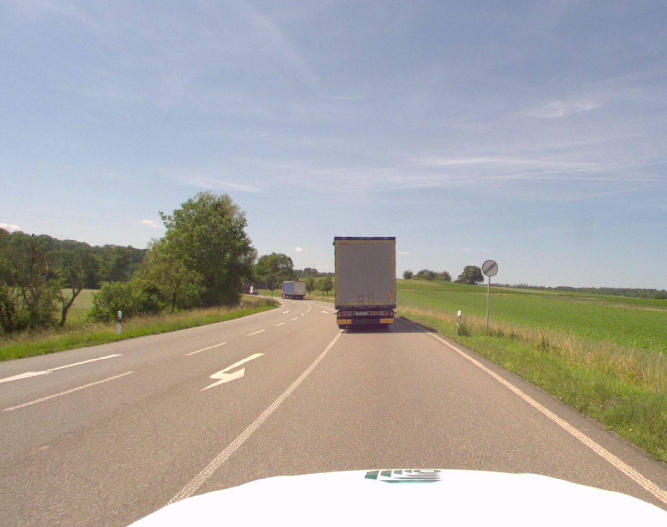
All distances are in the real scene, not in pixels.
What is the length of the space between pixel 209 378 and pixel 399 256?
11.2 metres

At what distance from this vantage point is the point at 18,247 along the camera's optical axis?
25.2 meters

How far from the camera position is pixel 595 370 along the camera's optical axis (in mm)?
8499

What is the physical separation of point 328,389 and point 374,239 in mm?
11745

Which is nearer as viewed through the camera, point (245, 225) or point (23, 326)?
point (23, 326)

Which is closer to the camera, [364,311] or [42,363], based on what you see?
[42,363]

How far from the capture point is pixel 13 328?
968 inches

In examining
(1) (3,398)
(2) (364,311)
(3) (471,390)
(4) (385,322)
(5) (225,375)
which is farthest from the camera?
(2) (364,311)

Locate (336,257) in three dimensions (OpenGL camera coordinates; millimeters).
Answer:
(266, 220, -18957)

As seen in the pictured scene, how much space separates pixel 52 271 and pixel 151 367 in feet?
60.9

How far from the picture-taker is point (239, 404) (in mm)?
6747

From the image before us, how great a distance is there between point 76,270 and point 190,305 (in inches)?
847

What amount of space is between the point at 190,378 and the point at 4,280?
2086 cm

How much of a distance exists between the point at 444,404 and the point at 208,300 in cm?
5164

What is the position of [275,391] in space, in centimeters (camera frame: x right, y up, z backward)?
(-89, -205, -762)

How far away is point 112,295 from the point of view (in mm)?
30603

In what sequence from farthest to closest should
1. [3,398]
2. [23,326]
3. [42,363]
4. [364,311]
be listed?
[23,326] > [364,311] > [42,363] > [3,398]

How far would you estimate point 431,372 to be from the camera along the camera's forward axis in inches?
354

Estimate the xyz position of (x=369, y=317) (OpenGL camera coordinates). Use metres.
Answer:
(1.78, -2.41, -20.96)

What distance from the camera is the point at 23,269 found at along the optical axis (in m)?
25.8

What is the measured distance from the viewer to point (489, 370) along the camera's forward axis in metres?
9.05

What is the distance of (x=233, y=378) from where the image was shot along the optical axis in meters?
9.03

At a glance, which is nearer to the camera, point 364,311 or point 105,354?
point 105,354
